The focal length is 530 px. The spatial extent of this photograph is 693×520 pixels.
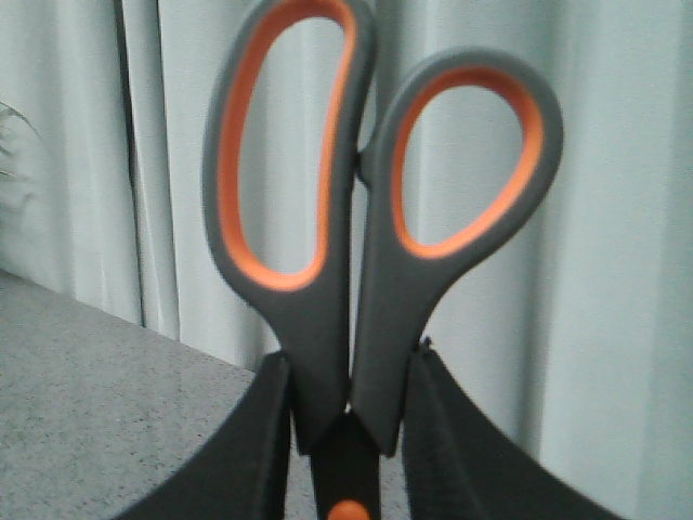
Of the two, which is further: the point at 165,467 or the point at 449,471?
the point at 165,467

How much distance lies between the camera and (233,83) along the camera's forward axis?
11.7 centimetres

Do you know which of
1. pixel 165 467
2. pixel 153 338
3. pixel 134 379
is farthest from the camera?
pixel 153 338

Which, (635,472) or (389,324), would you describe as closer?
(389,324)

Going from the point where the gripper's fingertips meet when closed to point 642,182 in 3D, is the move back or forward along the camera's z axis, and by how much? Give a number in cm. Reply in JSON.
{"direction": "forward", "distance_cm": 23.5}

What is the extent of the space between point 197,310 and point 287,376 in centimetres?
56.2

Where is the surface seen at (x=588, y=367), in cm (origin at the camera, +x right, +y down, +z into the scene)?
(18.0, 9.0, 40.4)

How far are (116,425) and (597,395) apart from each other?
1.345 ft

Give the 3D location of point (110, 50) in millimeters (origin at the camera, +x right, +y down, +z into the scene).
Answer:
(-275, -228, 614)

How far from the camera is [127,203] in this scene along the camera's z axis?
0.661m

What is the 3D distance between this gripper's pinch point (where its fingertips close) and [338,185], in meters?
0.047

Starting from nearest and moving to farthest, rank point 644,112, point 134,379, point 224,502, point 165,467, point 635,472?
point 224,502 < point 644,112 < point 635,472 < point 165,467 < point 134,379

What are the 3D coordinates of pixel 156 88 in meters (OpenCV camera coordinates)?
(-0.210, -0.174, 0.578)

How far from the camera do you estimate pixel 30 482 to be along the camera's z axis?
0.407m

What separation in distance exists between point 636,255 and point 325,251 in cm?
31.9

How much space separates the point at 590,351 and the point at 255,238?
0.360 meters

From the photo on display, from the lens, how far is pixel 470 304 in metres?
0.457

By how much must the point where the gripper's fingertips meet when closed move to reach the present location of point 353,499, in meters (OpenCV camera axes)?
(0.000, 0.023, 0.000)

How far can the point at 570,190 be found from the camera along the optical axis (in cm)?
39.7

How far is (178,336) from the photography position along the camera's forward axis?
66.7 centimetres

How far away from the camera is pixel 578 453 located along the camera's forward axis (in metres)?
0.425

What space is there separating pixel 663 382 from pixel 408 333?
1.117 feet

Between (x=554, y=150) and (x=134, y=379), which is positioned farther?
(x=134, y=379)

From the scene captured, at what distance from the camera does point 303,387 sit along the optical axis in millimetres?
109

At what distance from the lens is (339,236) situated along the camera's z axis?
113mm

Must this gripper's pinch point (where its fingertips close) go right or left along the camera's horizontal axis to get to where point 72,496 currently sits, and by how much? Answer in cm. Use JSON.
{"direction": "left", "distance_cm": 20.8}

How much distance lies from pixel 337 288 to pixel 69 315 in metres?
0.697
